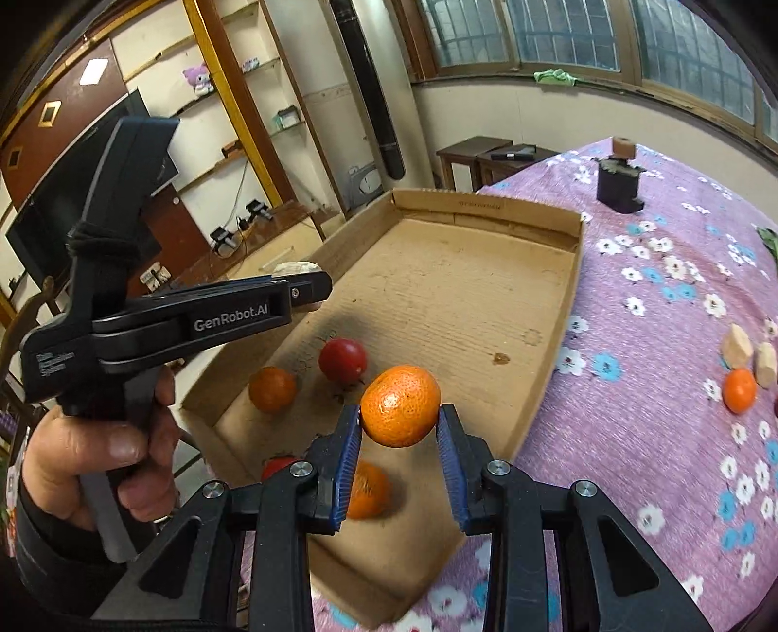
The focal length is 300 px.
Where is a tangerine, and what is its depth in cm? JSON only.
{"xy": [401, 402], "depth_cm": 11.0}
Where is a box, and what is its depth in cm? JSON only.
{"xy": [460, 286], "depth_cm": 23.1}
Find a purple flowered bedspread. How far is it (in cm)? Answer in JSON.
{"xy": [633, 415], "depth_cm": 14.0}
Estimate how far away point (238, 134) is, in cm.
130.4
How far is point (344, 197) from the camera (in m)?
1.97
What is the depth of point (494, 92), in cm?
112.2
